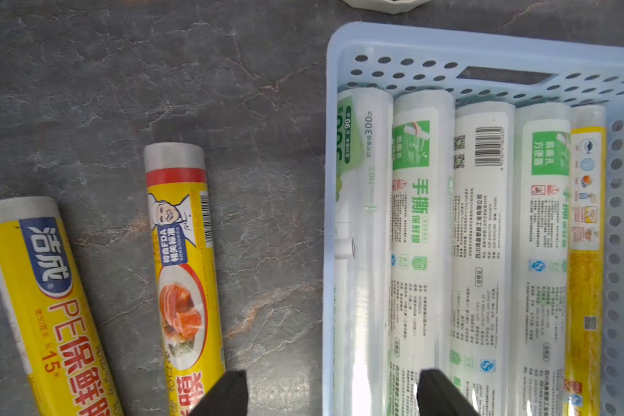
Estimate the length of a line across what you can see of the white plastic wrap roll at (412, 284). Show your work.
True span ≈ 4.2 cm
Edge pixels: (391, 284), (451, 285)
Apparent span = √((451 − 391)² + (285 − 284)²) = 60 px
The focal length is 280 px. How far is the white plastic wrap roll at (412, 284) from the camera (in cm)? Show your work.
Distance = focal length × true span / apparent span = 280 × 4.2 / 60 = 19.6 cm
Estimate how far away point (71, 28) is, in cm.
22.5
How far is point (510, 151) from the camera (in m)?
0.207
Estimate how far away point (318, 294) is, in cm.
24.6
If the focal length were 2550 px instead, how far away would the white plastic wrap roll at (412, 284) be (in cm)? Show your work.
Distance = focal length × true span / apparent span = 2550 × 4.2 / 60 = 178.5 cm
